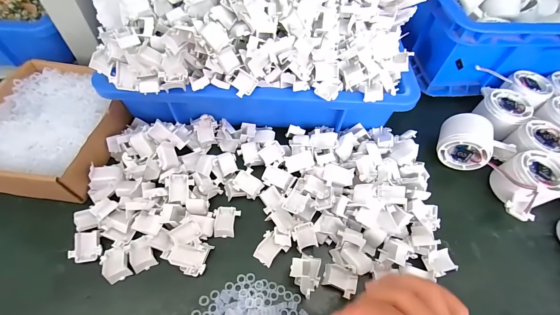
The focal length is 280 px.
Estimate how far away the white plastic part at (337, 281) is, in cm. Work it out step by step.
Edge pixels: (324, 271), (356, 290)
Actual size ~ 3.7 cm
Apparent size = sqrt((356 - 324)**2 + (290 - 271)**2) = 37 px
Depth = focal length * actual size / apparent size = 280 * 3.7 / 37 = 28.0 cm
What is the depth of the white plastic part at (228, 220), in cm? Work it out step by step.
Edge pixels: (225, 206), (225, 237)
Actual size ~ 3.4 cm
Apparent size = 237 - 206 = 31 px
Depth = focal length * actual size / apparent size = 280 * 3.4 / 31 = 30.7 cm
